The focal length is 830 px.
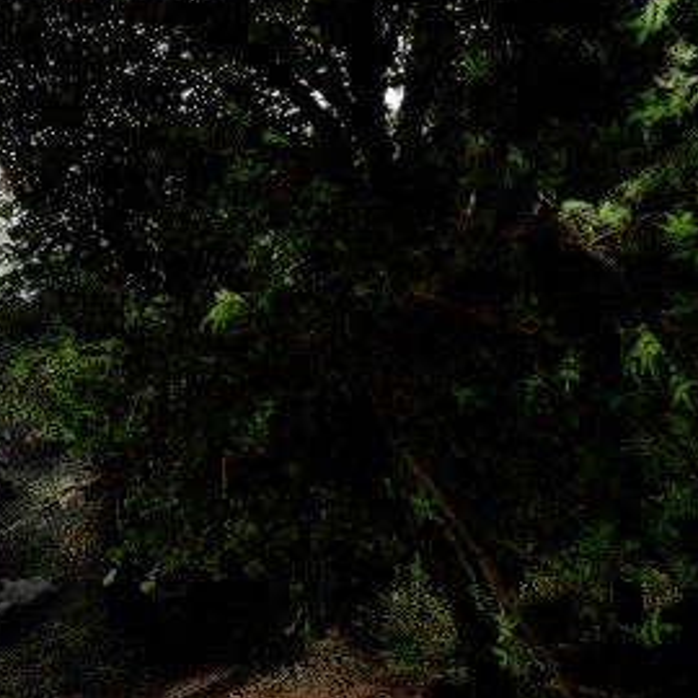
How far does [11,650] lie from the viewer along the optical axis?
51.5 feet

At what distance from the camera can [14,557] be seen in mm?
22359

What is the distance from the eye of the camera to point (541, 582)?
14143 mm

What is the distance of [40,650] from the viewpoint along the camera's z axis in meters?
15.8

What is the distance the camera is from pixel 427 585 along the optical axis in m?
15.5

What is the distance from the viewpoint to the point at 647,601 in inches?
520

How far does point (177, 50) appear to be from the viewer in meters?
7.34

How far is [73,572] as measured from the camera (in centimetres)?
2050
